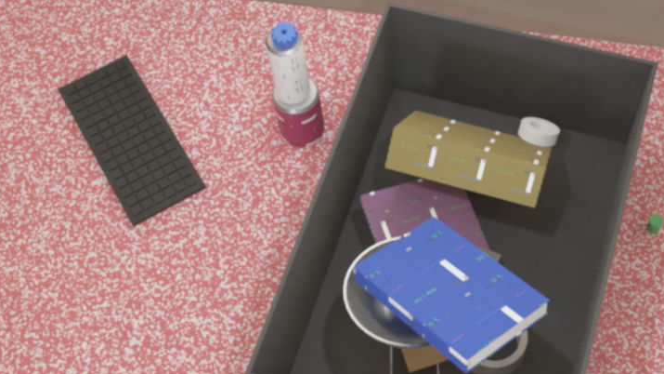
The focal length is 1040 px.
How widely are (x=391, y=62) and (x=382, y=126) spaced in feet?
0.352

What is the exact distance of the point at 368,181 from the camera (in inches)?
64.87

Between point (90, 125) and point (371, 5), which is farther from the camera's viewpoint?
point (371, 5)

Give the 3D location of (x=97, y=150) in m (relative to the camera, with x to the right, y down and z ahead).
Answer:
(-0.379, -0.059, 1.699)

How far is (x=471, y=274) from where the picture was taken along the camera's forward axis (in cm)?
133.1

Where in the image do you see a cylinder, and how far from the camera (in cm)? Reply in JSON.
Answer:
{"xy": [654, 224], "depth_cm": 154.6}

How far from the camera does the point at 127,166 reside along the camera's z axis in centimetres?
167.9

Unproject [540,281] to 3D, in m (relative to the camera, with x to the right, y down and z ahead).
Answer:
(0.312, 0.141, 1.544)

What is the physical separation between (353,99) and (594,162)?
1.404 ft

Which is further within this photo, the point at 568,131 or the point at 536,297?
the point at 568,131

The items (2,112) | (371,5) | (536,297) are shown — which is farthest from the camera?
(371,5)

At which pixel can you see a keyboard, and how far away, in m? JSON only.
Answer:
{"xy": [131, 140], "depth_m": 1.706}

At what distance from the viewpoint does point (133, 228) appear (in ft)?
5.396

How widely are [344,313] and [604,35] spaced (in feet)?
2.351

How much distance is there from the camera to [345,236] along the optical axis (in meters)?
1.605

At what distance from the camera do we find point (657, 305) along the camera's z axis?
151.4 cm

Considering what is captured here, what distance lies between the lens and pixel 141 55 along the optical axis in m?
1.804

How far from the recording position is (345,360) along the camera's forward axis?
151.0 cm

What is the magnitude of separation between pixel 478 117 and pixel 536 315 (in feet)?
1.578
